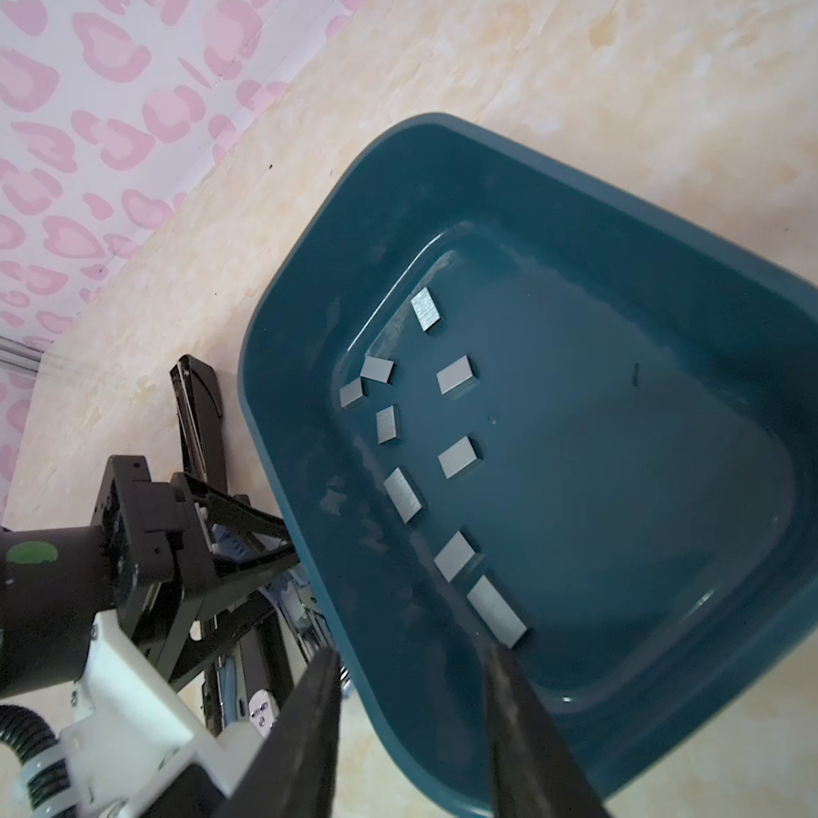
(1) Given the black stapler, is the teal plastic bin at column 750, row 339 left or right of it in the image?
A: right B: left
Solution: A: right
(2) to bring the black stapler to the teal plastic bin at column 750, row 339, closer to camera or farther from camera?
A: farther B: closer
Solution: B: closer
